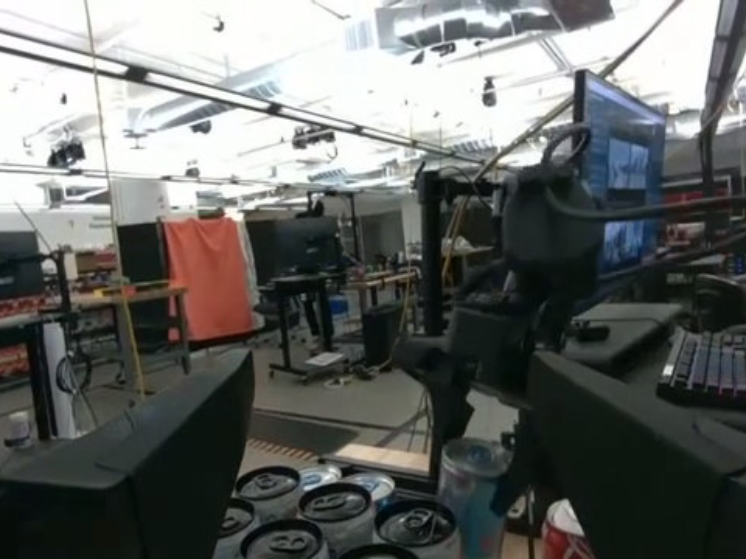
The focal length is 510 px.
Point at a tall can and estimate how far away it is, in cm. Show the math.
Pixel: (415, 520)
Edges: (375, 529), (457, 529)
Size in pixels = 457 - 375 = 82 px
True size ≈ 5.3 cm
Distance from the camera = focal length × true size / size in pixels = 510 × 5.3 / 82 = 33.0 cm
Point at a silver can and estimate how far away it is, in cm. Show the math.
Pixel: (336, 506)
Edges: (319, 525), (372, 503)
Size in pixels = √((372 - 319)² + (525 - 503)²) = 57 px
True size ≈ 4.0 cm
Distance from the camera = focal length × true size / size in pixels = 510 × 4.0 / 57 = 35.8 cm
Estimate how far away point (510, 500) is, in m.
0.35
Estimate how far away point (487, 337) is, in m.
0.33
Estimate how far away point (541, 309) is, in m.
0.35
